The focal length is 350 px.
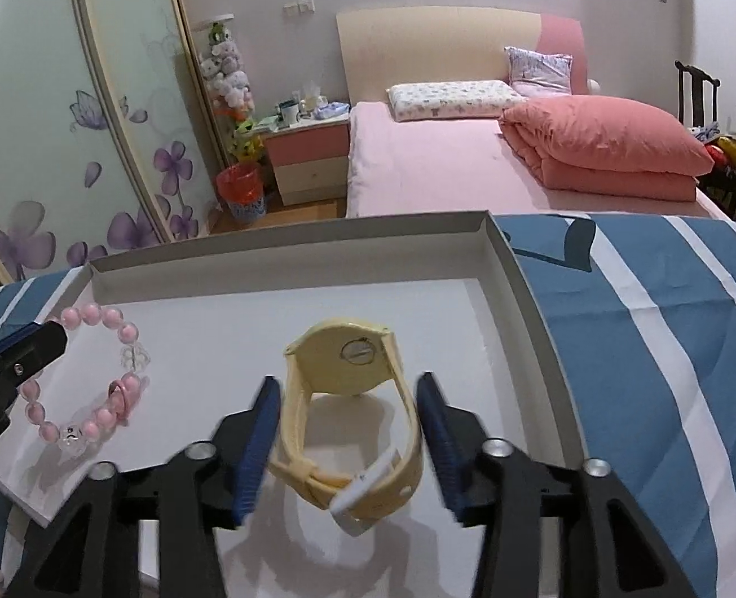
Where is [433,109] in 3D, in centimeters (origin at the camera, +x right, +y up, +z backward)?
(30.6, 85.6, -139.5)

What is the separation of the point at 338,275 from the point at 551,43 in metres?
2.17

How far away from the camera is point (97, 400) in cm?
16.6

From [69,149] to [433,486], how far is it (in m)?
1.40

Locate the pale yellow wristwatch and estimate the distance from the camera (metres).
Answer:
(350, 414), 0.154 metres

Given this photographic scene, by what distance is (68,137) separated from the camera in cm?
78.5

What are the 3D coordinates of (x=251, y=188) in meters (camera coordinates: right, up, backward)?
(-0.615, 0.593, -1.723)

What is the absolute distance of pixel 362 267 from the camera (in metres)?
0.22

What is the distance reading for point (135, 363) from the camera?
18.8 centimetres

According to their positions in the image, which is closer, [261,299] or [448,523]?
[448,523]

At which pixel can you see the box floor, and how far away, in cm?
[463,323], 18.5 cm

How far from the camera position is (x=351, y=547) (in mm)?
108

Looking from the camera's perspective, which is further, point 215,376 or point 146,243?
point 146,243

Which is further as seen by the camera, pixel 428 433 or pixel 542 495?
pixel 428 433

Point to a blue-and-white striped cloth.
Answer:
[660,352]

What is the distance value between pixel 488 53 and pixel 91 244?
6.961 ft

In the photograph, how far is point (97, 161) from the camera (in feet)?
3.13

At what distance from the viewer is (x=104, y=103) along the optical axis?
0.93 m

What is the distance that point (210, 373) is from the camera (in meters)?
0.18

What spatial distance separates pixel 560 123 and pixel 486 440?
1.01 metres
